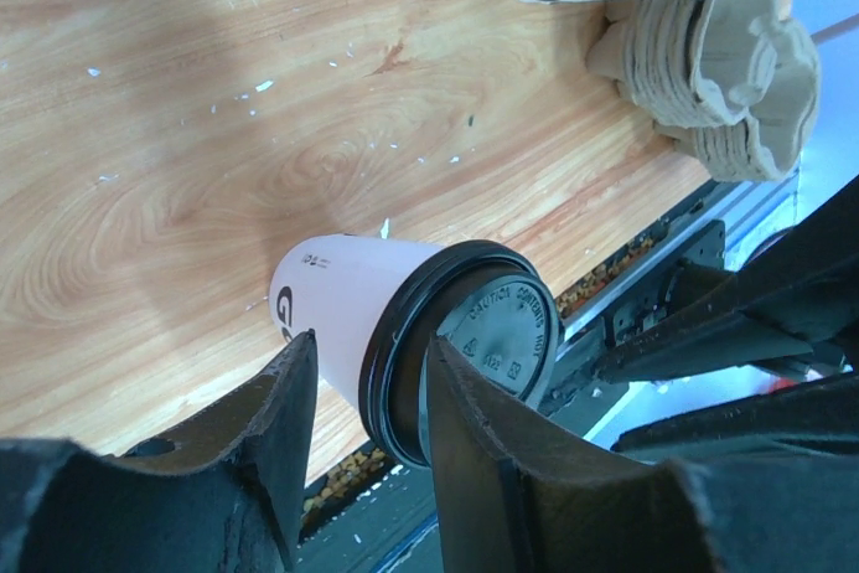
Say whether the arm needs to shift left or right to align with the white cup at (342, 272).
Left.
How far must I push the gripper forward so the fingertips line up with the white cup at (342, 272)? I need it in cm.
Approx. 5.9 cm.
